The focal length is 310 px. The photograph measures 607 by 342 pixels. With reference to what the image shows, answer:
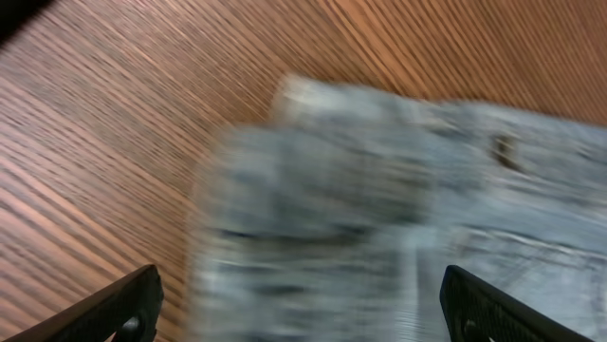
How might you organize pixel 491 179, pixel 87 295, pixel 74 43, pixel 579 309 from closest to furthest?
1. pixel 74 43
2. pixel 87 295
3. pixel 491 179
4. pixel 579 309

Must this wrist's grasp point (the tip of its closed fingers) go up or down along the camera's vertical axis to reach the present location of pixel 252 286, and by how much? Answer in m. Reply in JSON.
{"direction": "down", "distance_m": 0.019}

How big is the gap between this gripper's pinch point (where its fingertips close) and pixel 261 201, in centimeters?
4.5

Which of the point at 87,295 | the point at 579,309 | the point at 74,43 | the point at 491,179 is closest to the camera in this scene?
the point at 74,43

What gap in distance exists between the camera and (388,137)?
135mm

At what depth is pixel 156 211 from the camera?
0.124 m

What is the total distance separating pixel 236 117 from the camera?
12.0cm

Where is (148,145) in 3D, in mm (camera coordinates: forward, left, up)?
(117, 59, 10)

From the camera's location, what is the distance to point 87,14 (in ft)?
0.336

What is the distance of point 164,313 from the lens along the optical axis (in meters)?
0.137

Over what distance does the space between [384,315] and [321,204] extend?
0.074m

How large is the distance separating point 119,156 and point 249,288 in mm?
79

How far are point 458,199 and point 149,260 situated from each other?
0.145 meters

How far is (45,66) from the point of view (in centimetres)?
10.4

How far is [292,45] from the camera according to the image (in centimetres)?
11.7

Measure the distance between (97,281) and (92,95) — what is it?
76 mm

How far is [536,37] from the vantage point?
136 mm

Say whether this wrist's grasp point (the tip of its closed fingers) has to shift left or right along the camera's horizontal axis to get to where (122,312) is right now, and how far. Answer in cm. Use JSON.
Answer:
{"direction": "left", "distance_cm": 4.4}

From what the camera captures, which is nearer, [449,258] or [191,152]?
[191,152]

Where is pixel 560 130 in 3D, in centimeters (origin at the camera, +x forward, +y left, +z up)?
(15.2, -12.8, 2.1)

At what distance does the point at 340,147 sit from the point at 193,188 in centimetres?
6.3

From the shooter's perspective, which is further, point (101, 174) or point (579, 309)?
point (579, 309)

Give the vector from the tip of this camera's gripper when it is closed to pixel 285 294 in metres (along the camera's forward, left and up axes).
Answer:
(0.051, 0.008, -0.025)

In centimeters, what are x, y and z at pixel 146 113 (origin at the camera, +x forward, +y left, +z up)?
(11.4, 5.9, 2.2)

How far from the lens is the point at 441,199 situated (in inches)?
5.86

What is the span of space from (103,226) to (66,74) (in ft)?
0.190
